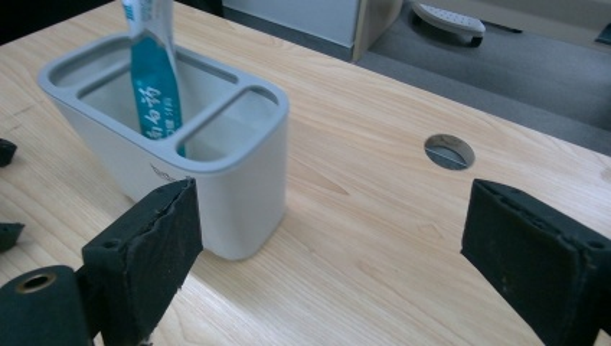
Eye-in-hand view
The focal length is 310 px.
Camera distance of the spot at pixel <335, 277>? 0.23 metres.
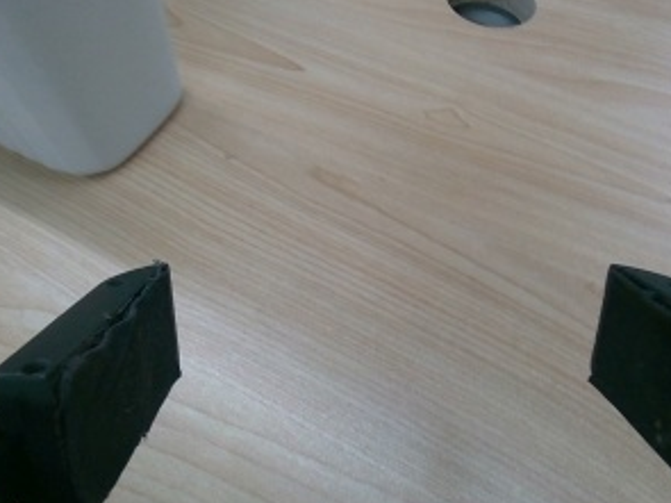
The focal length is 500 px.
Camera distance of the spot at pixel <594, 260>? 0.19 metres.
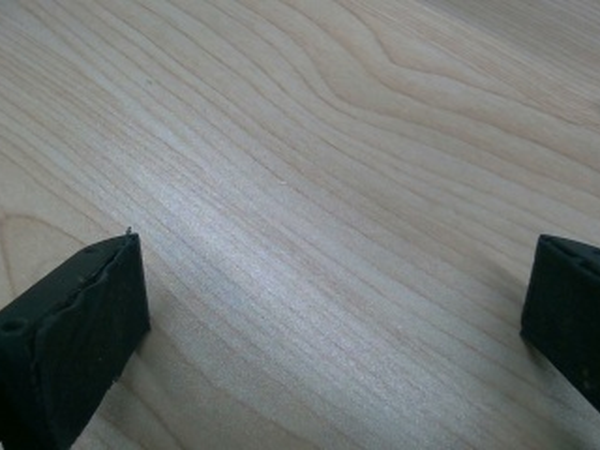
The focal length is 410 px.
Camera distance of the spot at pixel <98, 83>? 0.13 metres.
